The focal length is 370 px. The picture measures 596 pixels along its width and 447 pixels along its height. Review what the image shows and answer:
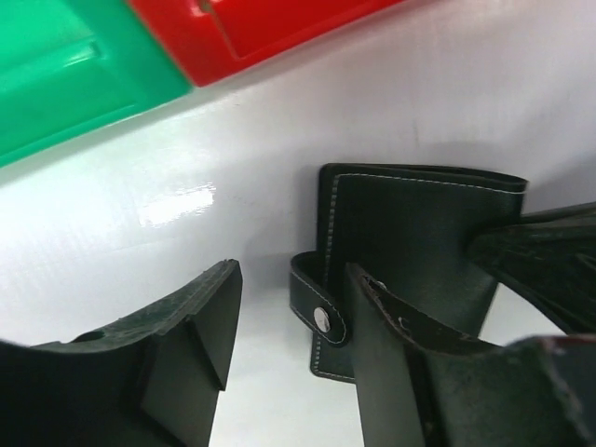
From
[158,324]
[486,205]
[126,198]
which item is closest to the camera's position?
[158,324]

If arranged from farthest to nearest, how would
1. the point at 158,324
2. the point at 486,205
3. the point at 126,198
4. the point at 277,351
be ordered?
the point at 277,351, the point at 126,198, the point at 486,205, the point at 158,324

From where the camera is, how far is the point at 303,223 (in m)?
0.167

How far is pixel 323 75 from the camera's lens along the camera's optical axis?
0.466 feet

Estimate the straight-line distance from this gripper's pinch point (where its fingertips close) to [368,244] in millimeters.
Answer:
35

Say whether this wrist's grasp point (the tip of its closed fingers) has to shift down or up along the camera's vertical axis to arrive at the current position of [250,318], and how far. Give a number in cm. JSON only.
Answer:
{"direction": "down", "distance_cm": 3.3}

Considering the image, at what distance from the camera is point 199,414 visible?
9.4 cm

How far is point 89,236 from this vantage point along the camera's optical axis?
0.169 metres

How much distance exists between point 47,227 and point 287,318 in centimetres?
12.0

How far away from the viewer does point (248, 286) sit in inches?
7.10

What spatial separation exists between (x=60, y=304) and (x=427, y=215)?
180 mm

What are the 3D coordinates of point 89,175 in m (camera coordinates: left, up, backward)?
(0.088, 0.020, -0.158)

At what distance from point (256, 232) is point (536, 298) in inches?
4.47

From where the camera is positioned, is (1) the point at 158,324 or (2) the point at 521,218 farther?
(2) the point at 521,218

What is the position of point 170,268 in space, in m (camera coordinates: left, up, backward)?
(0.059, -0.022, -0.176)

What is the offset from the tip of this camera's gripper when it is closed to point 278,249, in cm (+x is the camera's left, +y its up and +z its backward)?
(0.3, 0.4, -2.3)

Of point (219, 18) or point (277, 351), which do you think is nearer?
point (219, 18)

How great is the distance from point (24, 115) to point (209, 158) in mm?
64

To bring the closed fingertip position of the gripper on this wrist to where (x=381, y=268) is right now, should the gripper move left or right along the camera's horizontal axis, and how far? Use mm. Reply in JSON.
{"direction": "right", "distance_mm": 41}

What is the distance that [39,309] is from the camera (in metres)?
0.186

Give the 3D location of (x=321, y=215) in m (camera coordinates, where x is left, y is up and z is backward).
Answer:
(-0.011, 0.003, -0.152)

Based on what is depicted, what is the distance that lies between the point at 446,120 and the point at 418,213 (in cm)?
4.1

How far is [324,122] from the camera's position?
0.149m

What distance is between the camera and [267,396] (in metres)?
0.211

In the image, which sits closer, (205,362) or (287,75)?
(205,362)

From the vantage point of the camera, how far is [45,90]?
104 millimetres

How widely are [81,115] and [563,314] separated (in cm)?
16.9
